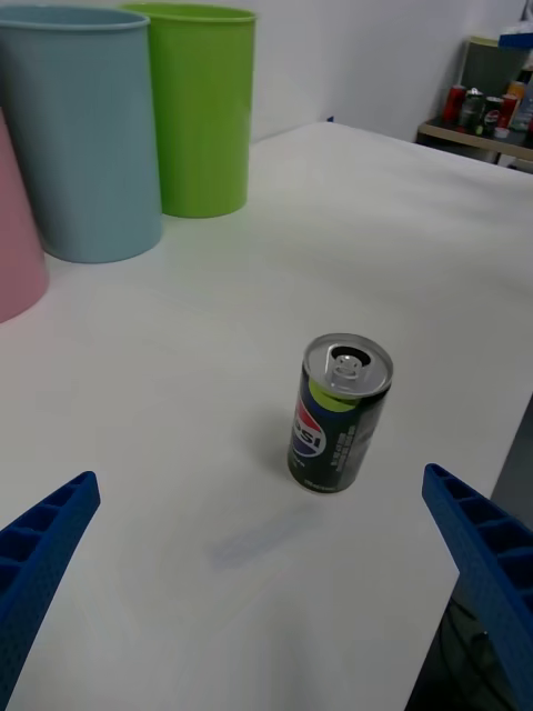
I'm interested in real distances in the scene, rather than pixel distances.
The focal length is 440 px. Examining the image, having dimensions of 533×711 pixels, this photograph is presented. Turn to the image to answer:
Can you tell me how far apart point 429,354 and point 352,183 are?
0.42 m

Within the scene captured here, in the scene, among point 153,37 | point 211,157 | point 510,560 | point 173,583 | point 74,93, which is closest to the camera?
point 510,560

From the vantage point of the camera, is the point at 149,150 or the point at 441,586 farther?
the point at 149,150

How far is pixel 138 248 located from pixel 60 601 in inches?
15.17

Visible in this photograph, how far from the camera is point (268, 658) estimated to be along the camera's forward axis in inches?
8.99

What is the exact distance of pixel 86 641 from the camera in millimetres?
230

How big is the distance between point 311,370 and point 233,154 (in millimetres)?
427

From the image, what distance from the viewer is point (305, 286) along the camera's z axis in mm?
490

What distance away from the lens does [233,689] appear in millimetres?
218

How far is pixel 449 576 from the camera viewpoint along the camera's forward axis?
0.869 ft

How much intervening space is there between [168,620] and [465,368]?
0.32 metres

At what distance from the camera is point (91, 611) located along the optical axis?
0.790 feet

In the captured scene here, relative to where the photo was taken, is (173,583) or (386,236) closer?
(173,583)

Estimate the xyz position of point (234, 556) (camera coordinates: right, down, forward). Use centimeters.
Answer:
(-1.8, 12.2, 26.7)

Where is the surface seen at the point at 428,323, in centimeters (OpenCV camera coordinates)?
(16.8, -3.5, 45.0)

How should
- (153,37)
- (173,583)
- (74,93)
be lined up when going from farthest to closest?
(153,37)
(74,93)
(173,583)

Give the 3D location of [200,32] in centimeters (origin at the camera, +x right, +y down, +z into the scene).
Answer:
(-6.9, -34.6, 45.9)

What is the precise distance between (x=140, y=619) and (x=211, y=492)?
85mm

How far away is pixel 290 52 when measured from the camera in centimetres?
80.8

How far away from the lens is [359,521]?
28.7 centimetres

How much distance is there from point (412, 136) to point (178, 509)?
1.51 metres

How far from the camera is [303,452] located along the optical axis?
11.09 inches

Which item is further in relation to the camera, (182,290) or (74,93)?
(182,290)
